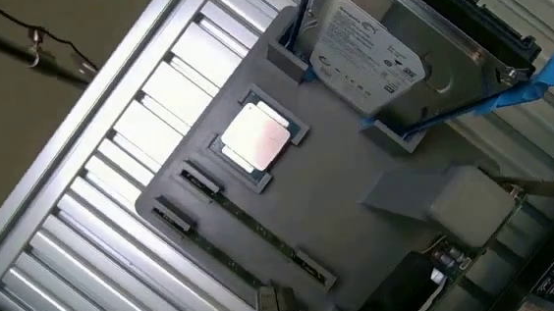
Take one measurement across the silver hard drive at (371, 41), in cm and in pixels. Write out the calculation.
True span ≈ 9.7 cm
Edges: (310, 0), (466, 104)
Span in the image = sqrt((466 - 310)^2 + (104 - 0)^2) = 187 px
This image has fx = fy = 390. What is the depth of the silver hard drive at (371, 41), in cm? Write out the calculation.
Distance from the camera = focal length * true span / span in the image = 390 * 9.7 / 187 = 20.2 cm
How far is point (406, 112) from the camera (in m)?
0.25
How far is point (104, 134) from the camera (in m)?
0.32
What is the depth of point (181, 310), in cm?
32.5
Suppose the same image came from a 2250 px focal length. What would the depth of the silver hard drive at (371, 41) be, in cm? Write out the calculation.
Distance from the camera = focal length * true span / span in the image = 2250 * 9.7 / 187 = 116.7 cm
